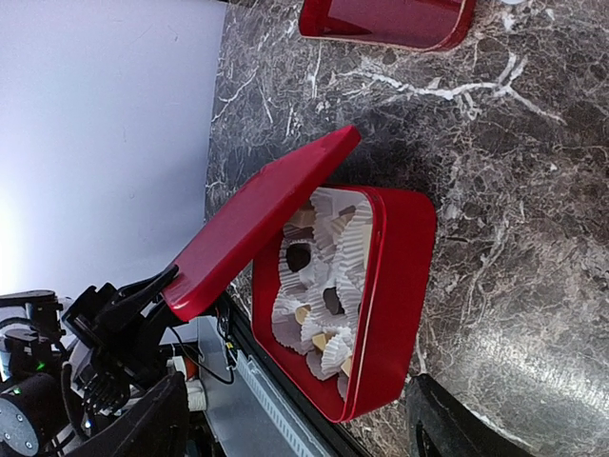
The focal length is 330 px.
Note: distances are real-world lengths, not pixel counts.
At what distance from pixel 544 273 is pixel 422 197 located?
3.83 inches

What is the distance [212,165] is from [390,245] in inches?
24.00

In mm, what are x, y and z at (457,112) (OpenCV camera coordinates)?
(111, -80, 196)

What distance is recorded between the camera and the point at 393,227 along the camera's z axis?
0.195 m

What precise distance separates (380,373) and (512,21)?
260mm

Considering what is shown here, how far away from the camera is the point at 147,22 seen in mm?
663

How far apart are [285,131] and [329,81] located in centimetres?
10.4

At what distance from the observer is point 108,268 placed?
0.746 metres

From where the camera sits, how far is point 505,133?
166 mm

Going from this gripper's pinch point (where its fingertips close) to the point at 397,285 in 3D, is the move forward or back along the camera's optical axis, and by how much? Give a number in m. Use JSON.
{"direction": "forward", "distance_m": 0.114}

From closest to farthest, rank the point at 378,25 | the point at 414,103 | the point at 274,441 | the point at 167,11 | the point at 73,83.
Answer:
1. the point at 414,103
2. the point at 378,25
3. the point at 274,441
4. the point at 73,83
5. the point at 167,11

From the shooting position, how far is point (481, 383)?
177 millimetres

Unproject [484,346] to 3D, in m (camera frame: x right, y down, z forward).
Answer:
(0.123, 0.076, 0.178)

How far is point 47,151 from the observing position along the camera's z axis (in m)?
0.620

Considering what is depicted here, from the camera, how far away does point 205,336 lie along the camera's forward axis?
2.683 ft

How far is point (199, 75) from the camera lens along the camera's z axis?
2.490 ft

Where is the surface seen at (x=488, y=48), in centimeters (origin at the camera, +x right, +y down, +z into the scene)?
(12.8, -11.9, 16.6)

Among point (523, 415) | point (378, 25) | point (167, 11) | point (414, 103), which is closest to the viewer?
point (523, 415)

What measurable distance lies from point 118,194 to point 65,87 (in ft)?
1.023

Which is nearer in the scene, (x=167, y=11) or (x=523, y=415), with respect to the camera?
(x=523, y=415)

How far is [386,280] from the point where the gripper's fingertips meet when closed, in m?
0.125

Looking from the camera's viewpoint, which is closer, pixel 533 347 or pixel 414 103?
pixel 533 347

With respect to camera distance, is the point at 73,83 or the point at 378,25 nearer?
the point at 378,25

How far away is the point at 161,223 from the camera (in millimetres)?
791

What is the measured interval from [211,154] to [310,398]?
2.023ft

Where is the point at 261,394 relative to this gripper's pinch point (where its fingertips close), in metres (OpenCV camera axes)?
(-0.056, 0.220, 0.395)

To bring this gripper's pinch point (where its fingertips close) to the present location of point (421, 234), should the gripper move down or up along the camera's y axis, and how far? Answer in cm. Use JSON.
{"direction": "up", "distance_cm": 4.8}
